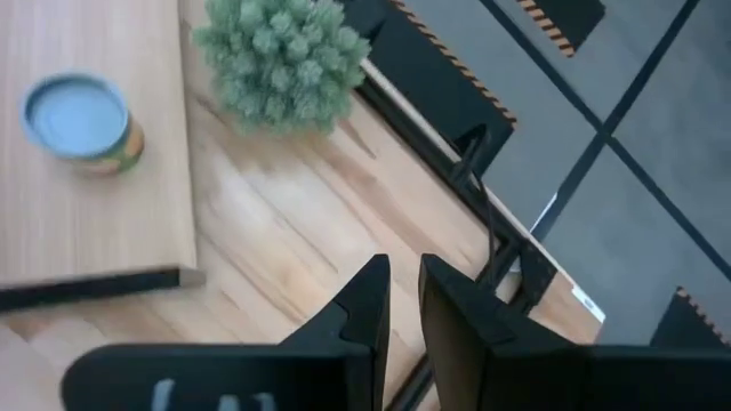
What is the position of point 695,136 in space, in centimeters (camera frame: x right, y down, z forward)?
(177.4, -39.4, 200.3)

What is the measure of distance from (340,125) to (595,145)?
1709mm

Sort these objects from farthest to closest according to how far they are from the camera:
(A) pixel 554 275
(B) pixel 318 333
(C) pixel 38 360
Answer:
(A) pixel 554 275 > (C) pixel 38 360 > (B) pixel 318 333

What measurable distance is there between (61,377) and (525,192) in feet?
5.094

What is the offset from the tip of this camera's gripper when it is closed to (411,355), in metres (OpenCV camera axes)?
(0.035, 0.147, 0.305)

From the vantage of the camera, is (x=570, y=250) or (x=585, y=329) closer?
(x=585, y=329)

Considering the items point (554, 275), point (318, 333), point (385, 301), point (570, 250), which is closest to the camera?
point (318, 333)

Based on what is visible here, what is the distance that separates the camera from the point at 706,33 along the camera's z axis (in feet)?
7.318

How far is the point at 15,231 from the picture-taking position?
0.287 m

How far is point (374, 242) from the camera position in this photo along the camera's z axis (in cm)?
42.9

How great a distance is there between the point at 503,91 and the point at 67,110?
5.340ft

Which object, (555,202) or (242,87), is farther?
(555,202)

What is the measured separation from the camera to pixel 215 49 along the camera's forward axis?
31.1 centimetres

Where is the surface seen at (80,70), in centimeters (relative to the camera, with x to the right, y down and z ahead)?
(-25.9, -12.3, 32.6)

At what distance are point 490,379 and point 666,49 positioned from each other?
9.099 feet

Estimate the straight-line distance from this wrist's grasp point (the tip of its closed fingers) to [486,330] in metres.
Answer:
0.048

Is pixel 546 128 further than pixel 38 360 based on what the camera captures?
Yes

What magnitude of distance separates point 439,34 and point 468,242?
4.473ft

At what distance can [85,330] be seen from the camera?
12.78 inches

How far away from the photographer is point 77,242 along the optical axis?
298 millimetres

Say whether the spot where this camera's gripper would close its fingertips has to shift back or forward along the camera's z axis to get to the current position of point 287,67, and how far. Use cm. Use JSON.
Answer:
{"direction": "forward", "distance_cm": 20.2}

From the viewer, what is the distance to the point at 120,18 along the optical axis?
347 mm

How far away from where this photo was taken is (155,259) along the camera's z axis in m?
0.313

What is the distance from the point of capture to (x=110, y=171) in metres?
0.304

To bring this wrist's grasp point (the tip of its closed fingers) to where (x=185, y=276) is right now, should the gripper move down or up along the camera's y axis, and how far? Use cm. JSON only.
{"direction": "down", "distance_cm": 4.1}

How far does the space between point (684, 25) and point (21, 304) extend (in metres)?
3.083

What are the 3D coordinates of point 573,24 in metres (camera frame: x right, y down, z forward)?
(1.025, -0.929, 1.849)
